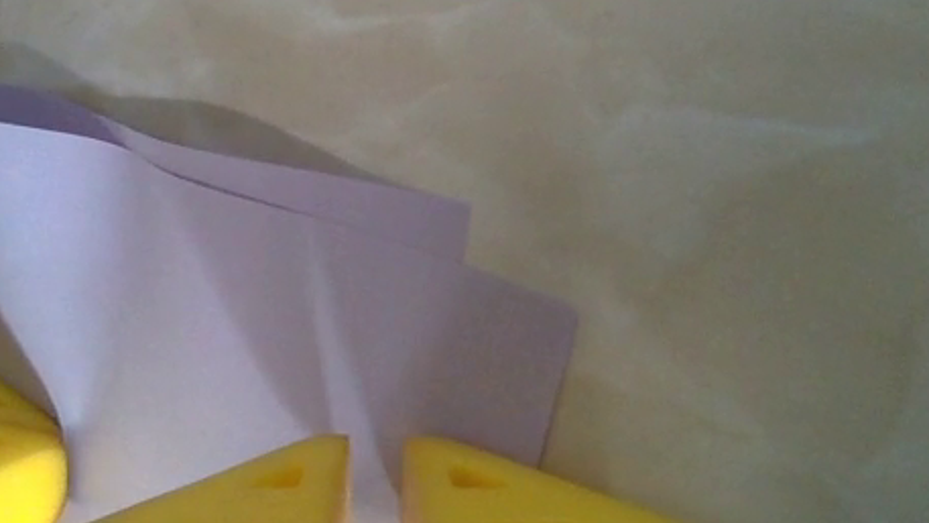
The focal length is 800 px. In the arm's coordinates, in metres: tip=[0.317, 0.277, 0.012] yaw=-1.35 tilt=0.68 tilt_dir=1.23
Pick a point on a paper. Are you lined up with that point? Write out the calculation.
Paper: at (236, 308)
Spot straight below the gripper: (395, 467)
Error right in the image ≈ -0.024 m
Error up in the image ≈ 0.017 m
Image right, in the arm's axes = (cos(yaw), sin(yaw)) = (cos(-1.35), sin(-1.35)) = (0.219, -0.976)
Image up, in the arm's axes = (-sin(yaw), cos(yaw)) = (0.976, 0.219)
Move = error right × image right + error up × image up = -0.024 × (0.219, -0.976) + 0.017 × (0.976, 0.219) = (0.011, 0.027) m
Goal = tip + move = (0.317, 0.277) + (0.011, 0.027) = (0.328, 0.304) m
Distance to move = √(0.011² + 0.027²) = 0.029 m
Lined up (within 0.02 m)? 0.029 ≥ 0.02, so no
